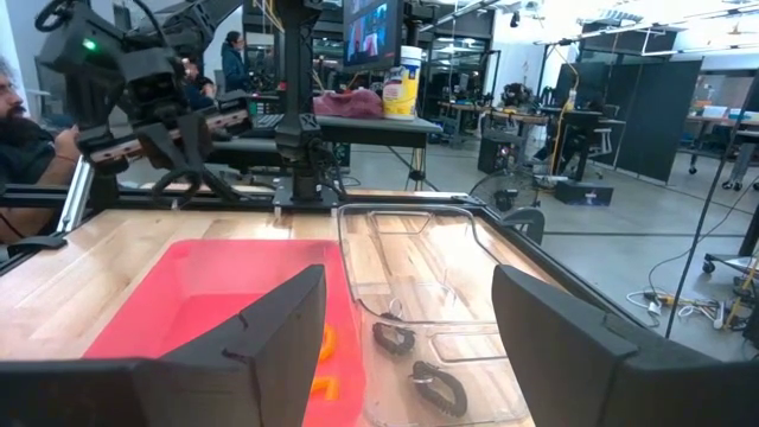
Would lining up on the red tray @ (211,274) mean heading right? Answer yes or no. No
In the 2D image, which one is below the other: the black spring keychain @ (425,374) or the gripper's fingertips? The black spring keychain @ (425,374)
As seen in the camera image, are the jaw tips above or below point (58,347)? Above
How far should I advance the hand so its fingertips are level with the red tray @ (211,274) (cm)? 29.5
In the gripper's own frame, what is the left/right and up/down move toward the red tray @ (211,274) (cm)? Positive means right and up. (-20.1, -16.4)
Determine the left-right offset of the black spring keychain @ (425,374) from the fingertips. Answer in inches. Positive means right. 1.4
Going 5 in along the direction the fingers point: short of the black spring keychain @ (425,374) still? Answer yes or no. Yes
